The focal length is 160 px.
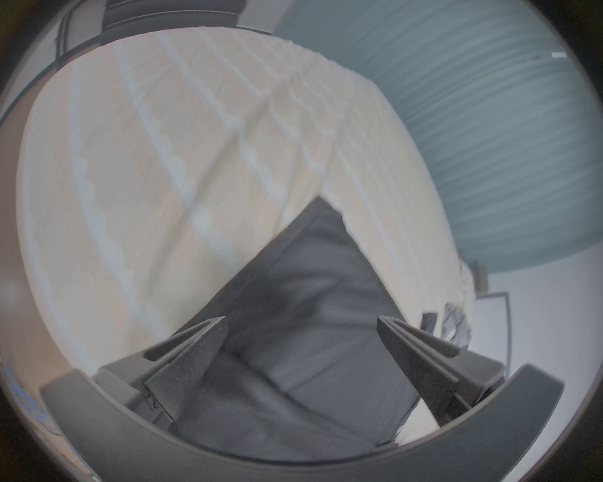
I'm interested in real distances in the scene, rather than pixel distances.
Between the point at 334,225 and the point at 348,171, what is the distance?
0.387 ft

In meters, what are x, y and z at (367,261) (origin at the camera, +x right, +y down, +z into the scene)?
(0.094, 0.029, 0.221)

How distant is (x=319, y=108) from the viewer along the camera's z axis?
0.251m

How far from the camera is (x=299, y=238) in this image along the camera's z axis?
163mm

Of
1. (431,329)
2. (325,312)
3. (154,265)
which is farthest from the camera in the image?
(431,329)

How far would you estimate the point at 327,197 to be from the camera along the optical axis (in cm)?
20.7

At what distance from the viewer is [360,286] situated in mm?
202

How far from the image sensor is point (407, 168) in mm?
491

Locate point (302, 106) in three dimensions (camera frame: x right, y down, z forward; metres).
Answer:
(0.002, -0.223, 0.223)

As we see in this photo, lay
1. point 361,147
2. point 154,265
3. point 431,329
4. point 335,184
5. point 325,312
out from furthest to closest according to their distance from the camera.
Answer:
point 431,329 > point 361,147 > point 335,184 > point 325,312 > point 154,265

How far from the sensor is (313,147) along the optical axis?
0.211 m

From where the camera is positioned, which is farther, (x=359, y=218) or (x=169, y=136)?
(x=359, y=218)

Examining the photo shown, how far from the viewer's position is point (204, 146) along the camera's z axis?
0.422ft

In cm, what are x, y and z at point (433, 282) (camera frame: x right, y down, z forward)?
(43.5, 13.5, 43.6)

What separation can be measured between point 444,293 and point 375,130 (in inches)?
27.15

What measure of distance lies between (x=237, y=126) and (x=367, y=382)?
37.9 cm

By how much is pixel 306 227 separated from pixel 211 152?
0.120m

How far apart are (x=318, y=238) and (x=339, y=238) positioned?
3.2cm

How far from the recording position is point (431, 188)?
745mm

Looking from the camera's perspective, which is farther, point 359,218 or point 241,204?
point 359,218

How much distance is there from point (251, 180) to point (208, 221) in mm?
59

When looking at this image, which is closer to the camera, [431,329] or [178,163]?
[178,163]

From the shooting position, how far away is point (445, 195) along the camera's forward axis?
1.058m
